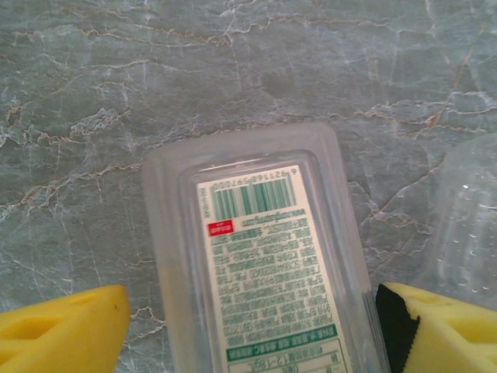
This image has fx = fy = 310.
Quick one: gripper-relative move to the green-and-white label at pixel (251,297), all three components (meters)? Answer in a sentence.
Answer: In the tool frame, the green-and-white label at pixel (251,297) is offset from the fingertips by 0.001 m right, 0.005 m up and 0.004 m back.
